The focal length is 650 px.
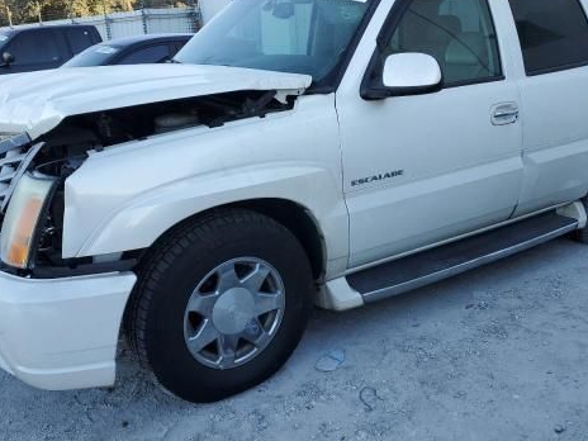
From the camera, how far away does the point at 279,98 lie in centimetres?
292

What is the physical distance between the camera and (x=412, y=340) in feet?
11.2

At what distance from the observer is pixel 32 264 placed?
2448mm

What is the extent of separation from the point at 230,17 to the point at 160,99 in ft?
5.29

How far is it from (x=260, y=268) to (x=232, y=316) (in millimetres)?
241

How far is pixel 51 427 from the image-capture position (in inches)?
114

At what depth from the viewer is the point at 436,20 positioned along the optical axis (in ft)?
11.2

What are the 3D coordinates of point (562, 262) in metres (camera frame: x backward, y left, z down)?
(-4.32, -1.81, 0.29)

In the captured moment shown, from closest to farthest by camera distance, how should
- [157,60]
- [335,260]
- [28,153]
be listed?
[28,153] → [335,260] → [157,60]

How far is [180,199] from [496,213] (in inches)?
79.3

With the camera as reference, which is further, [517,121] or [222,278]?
[517,121]

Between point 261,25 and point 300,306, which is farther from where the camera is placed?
point 261,25

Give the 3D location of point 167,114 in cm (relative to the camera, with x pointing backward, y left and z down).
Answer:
(-285, 55, -46)

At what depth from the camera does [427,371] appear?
312 centimetres

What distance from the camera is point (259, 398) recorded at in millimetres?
2988

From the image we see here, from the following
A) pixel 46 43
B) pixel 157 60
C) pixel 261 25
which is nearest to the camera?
pixel 261 25

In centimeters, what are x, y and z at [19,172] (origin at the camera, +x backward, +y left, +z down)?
(-262, 110, -19)

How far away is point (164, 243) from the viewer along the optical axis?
265 centimetres

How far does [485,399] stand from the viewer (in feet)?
9.40

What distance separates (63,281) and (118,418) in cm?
82

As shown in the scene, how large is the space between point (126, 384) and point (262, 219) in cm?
110

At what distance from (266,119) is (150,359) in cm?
113

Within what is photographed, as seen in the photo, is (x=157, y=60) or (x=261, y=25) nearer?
(x=261, y=25)
